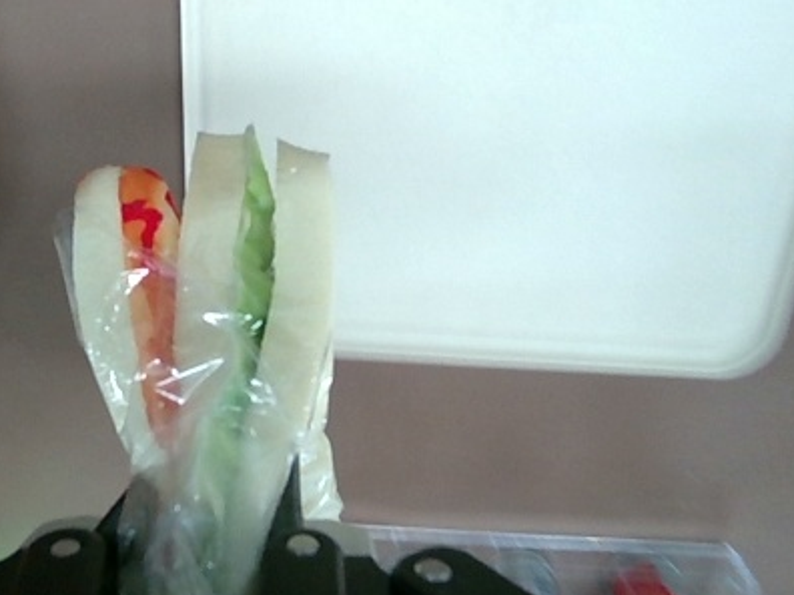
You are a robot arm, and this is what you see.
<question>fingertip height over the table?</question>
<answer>32.6 centimeters</answer>
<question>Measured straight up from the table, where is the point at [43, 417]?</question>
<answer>0.0 centimeters</answer>
